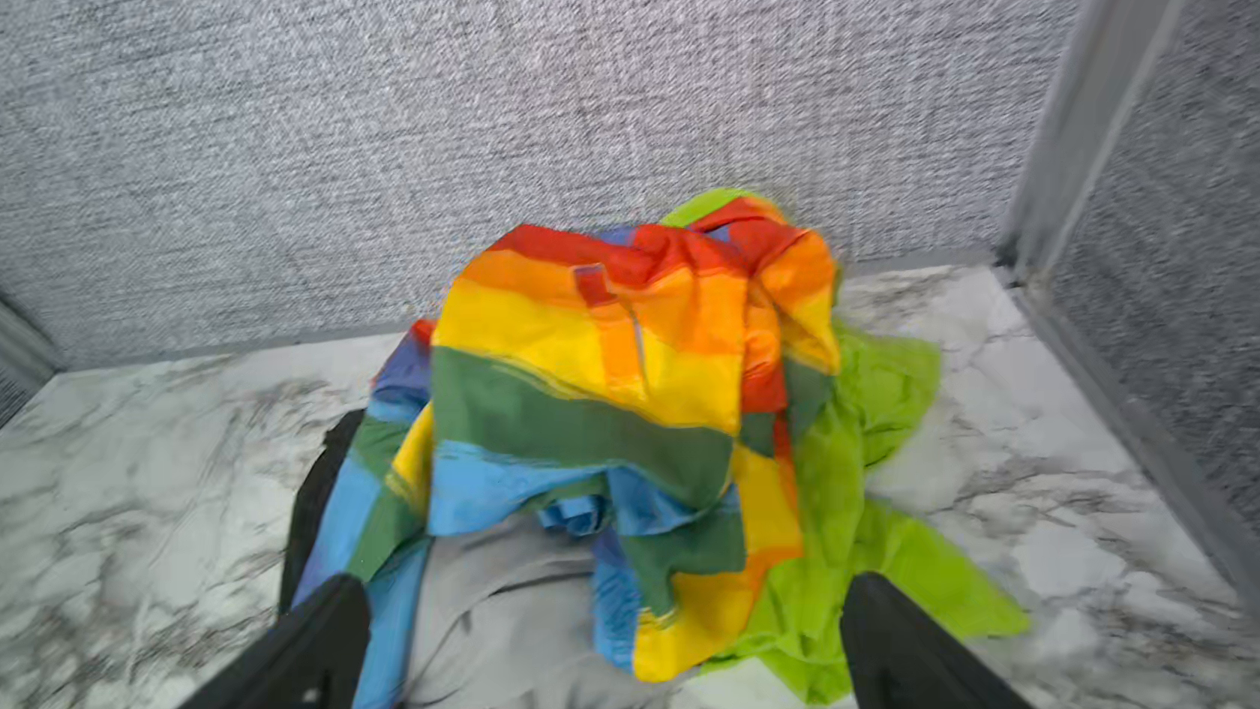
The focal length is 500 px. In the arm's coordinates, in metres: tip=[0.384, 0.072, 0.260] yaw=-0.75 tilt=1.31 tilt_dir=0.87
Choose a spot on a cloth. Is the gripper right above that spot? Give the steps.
Cloth: at (516, 634)
Spot straight below the gripper: below the image
Offset right in the image ≈ -0.079 m
Offset up in the image ≈ 0.054 m
Image right, in the arm's axes = (cos(yaw), sin(yaw)) = (cos(-0.75), sin(-0.75)) = (0.732, -0.682)
Image up, in the arm's axes = (-sin(yaw), cos(yaw)) = (0.682, 0.732)
Move = offset right × image right + offset up × image up = -0.079 × (0.732, -0.682) + 0.054 × (0.682, 0.732) = (-0.021, 0.093) m
Goal = tip + move = (0.384, 0.072) + (-0.021, 0.093) = (0.363, 0.165) m
Length of the move = √((-0.021)² + 0.093²) = 0.095 m
Lined up (within 0.02 m)? 0.095 ≥ 0.02, so no
